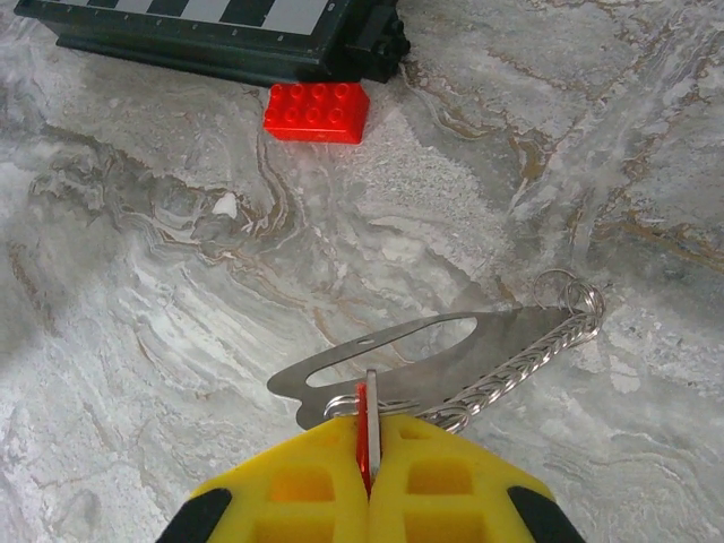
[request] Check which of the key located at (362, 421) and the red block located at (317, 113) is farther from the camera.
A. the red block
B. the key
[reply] A. the red block
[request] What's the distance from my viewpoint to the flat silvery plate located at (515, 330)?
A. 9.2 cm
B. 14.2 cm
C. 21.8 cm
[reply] C. 21.8 cm
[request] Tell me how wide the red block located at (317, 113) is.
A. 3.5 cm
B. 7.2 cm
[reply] A. 3.5 cm
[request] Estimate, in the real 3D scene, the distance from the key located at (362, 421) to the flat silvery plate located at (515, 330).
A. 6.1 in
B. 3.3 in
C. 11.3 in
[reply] A. 6.1 in
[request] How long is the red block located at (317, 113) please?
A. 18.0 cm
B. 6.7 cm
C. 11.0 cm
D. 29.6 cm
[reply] B. 6.7 cm
